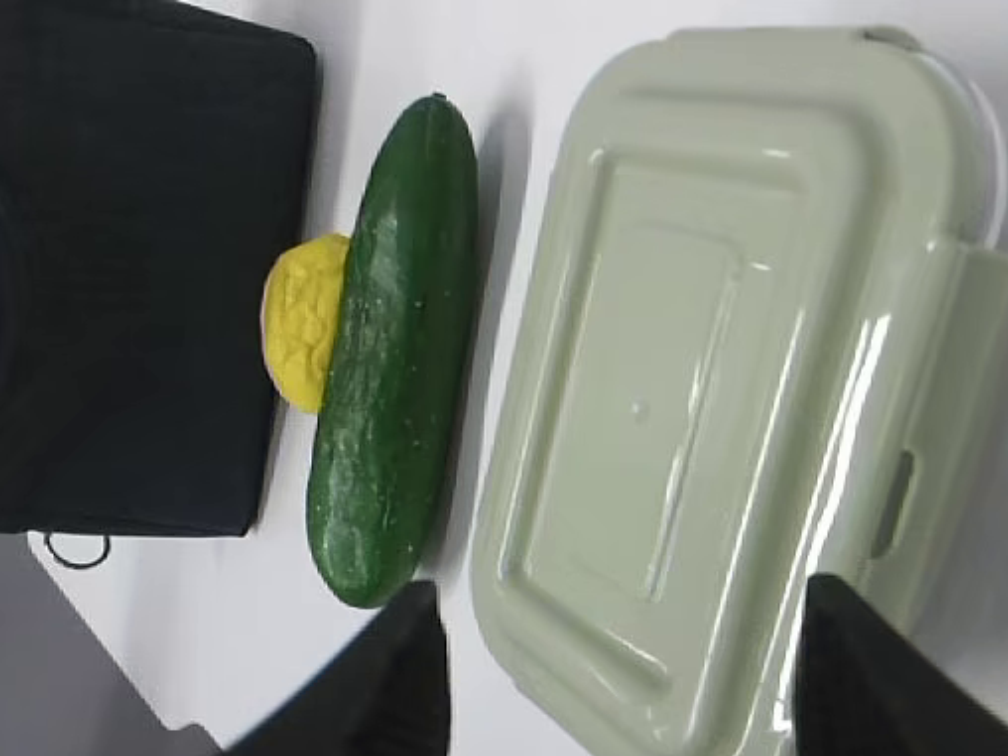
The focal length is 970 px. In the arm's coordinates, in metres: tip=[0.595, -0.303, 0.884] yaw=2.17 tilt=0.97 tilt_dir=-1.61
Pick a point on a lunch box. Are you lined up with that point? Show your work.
Lunch box: at (739, 417)
Going straight down, the gripper lands at: (1006, 600)
Gap right in the picture: about -0.017 m
Gap up in the picture: about 0.033 m
Picture right, in the arm's axes = (cos(yaw), sin(yaw)) = (cos(2.17), sin(2.17)) = (-0.564, 0.826)
Picture up, in the arm's axes = (-sin(yaw), cos(yaw)) = (-0.826, -0.564)
Move = gap right * picture right + gap up * picture up = -0.017 * (-0.564, 0.826) + 0.033 * (-0.826, -0.564) = (-0.018, -0.033) m
Goal = tip + move = (0.595, -0.303) + (-0.018, -0.033) = (0.577, -0.336) m
Distance to move = sqrt((-0.018)^2 + (-0.033)^2) = 0.038 m
Lined up (within 0.02 m)? 0.038 >= 0.02, so no
